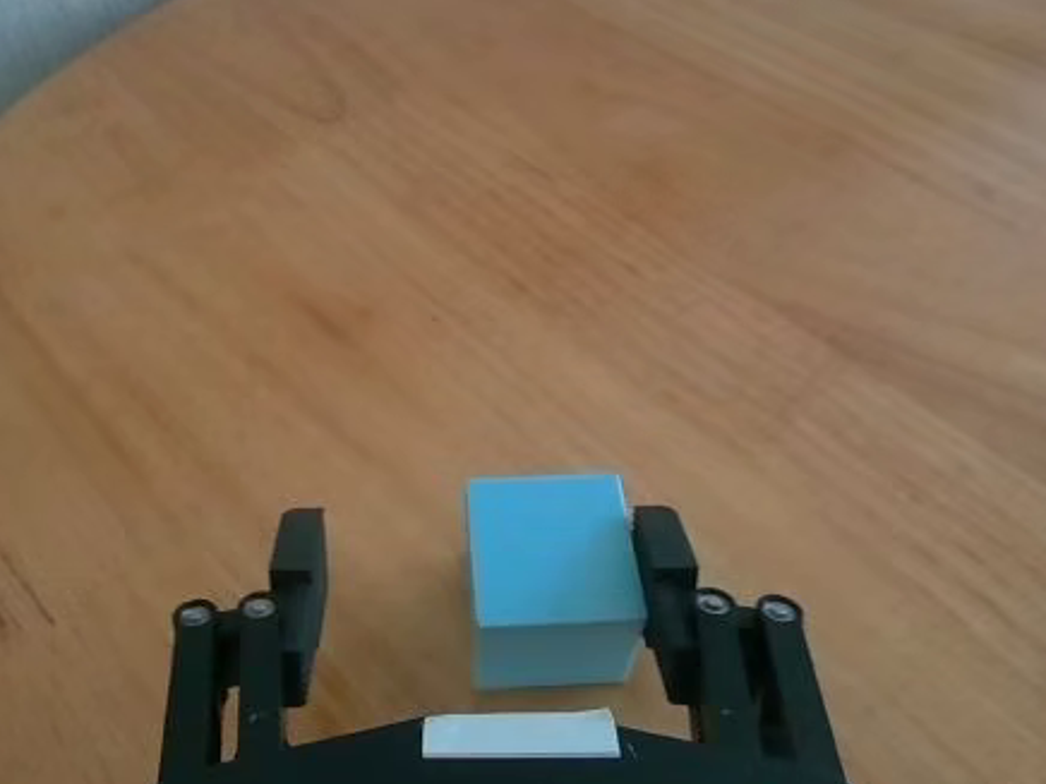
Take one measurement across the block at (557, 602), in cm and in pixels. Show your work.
True size ≈ 4.1 cm
Endpoints: (550, 474), (562, 685)
Size in the image = √((562 - 550)² + (685 - 474)²) = 211 px
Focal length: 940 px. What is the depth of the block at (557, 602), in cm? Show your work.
Distance = focal length · true size / size in the image = 940 · 4.1 / 211 = 18.3 cm
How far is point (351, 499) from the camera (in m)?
0.216
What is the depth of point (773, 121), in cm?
30.7
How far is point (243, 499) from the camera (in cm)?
21.7
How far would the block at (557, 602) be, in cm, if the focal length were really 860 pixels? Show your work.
Distance = focal length · true size / size in the image = 860 · 4.1 / 211 = 16.7 cm
